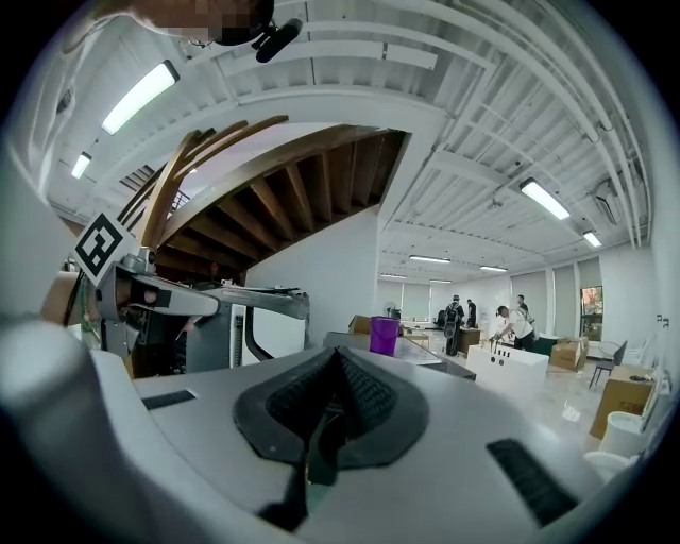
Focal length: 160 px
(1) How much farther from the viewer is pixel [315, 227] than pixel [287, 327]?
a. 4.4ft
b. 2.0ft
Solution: a. 4.4ft
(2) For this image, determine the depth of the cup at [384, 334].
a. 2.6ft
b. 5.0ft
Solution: a. 2.6ft
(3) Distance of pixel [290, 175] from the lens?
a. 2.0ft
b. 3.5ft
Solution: b. 3.5ft
